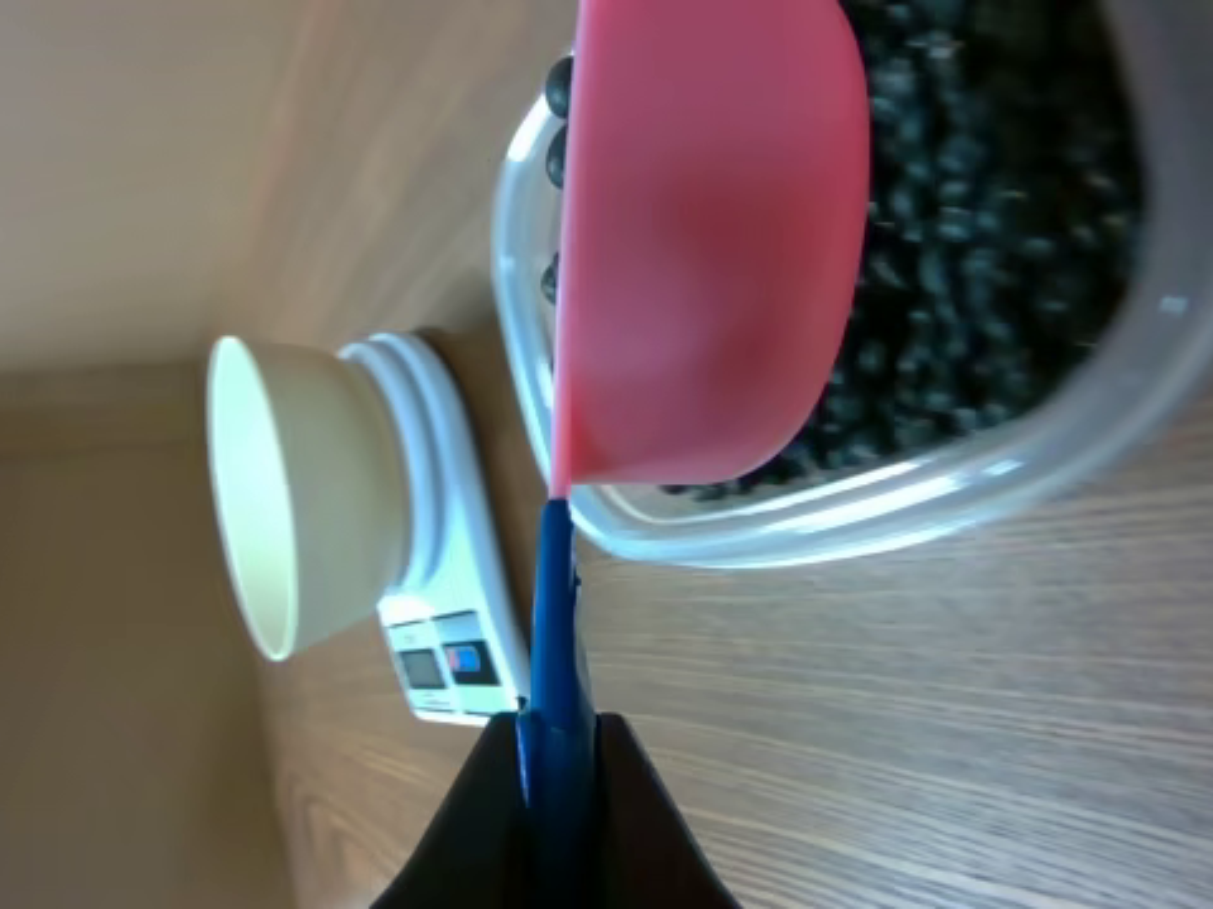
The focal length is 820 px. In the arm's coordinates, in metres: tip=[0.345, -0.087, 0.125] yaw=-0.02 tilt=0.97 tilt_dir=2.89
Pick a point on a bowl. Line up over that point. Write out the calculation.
Bowl: pixel (1191, 46)
Where the gripper would land: (1104, 530)
Offset right in the image ≈ 0.023 m
Offset up in the image ≈ 0.080 m
Image right, in the arm's axes = (cos(yaw), sin(yaw)) = (cos(-0.02), sin(-0.02)) = (1.000, -0.020)
Image up, in the arm's axes = (-sin(yaw), cos(yaw)) = (0.020, 1.000)
Move = offset right × image right + offset up × image up = 0.023 × (1.000, -0.020) + 0.080 × (0.020, 1.000) = (0.025, 0.080) m
Goal = tip + move = (0.345, -0.087) + (0.025, 0.080) = (0.370, -0.007) m
Distance to move = √(0.025² + 0.080²) = 0.084 m
Lined up already (within 0.02 m)? 0.084 ≥ 0.02, so no
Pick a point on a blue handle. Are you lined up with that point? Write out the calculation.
Blue handle: pixel (557, 718)
Where the gripper would land: (1104, 530)
Offset right in the image ≈ 0.011 m, ignoring height (the point only appears left of the landing spot because of the viewpoint)
Offset up in the image ≈ 0.013 m, ignoring height (the point only appears below the landing spot because of the viewpoint)
Image right, in the arm's axes = (cos(yaw), sin(yaw)) = (cos(-0.02), sin(-0.02)) = (1.000, -0.020)
Image up, in the arm's axes = (-sin(yaw), cos(yaw)) = (0.020, 1.000)
Move = offset right × image right + offset up × image up = 0.011 × (1.000, -0.020) + 0.013 × (0.020, 1.000) = (0.011, 0.013) m
Goal = tip + move = (0.345, -0.087) + (0.011, 0.013) = (0.356, -0.074) m
Distance to move = √(0.011² + 0.013²) = 0.017 m
Lined up (within 0.02 m)? 0.017 < 0.02, so yes
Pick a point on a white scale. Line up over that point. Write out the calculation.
White scale: pixel (456, 645)
Where the gripper would land: (1104, 530)
Offset right in the image ≈ -0.284 m
Offset up in the image ≈ -0.142 m
Image right, in the arm's axes = (cos(yaw), sin(yaw)) = (cos(-0.02), sin(-0.02)) = (1.000, -0.020)
Image up, in the arm's axes = (-sin(yaw), cos(yaw)) = (0.020, 1.000)
Move = offset right × image right + offset up × image up = -0.284 × (1.000, -0.020) + (-0.142) × (0.020, 1.000) = (-0.287, -0.136) m
Goal = tip + move = (0.345, -0.087) + (-0.287, -0.136) = (0.058, -0.223) m
Distance to move = √((-0.287)² + (-0.136)²) = 0.318 m
Lined up already (within 0.02 m)? 0.318 ≥ 0.02, so no
